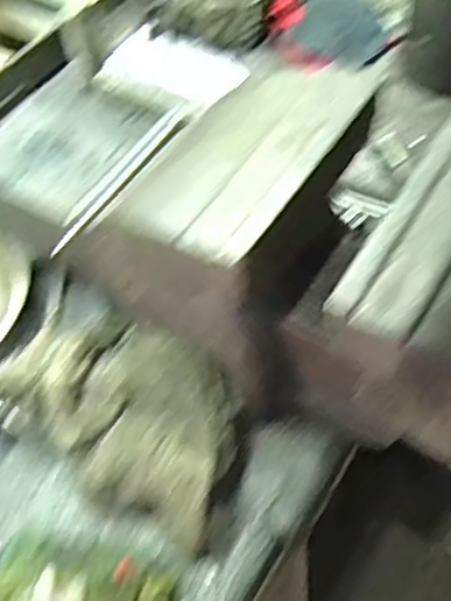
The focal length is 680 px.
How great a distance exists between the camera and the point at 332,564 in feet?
4.327

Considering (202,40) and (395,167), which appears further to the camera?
(202,40)

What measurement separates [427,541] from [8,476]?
958mm

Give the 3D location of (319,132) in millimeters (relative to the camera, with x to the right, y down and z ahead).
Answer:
(65, -111, 472)

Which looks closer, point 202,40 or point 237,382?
point 237,382

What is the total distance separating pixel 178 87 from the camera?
93.2 cm

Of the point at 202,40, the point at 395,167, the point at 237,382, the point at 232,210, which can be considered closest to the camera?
the point at 232,210

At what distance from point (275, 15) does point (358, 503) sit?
90.8 centimetres

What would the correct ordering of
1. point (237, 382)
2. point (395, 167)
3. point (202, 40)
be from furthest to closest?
1. point (202, 40)
2. point (395, 167)
3. point (237, 382)

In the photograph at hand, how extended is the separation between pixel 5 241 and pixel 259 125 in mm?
355

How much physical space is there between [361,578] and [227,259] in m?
1.104

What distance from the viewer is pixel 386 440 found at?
1.884 feet

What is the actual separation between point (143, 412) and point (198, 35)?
0.538 m

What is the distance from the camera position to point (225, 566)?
0.568 metres

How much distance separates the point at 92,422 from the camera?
57.7cm

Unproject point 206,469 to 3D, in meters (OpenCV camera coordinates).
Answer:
(-0.014, 0.140, 0.549)

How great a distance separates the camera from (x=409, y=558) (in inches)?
51.40

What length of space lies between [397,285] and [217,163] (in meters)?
0.150

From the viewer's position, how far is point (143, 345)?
612 millimetres

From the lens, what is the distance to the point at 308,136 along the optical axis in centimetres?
47.0

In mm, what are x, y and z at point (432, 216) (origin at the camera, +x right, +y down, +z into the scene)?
(130, -51, 425)

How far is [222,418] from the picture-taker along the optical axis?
58.1cm
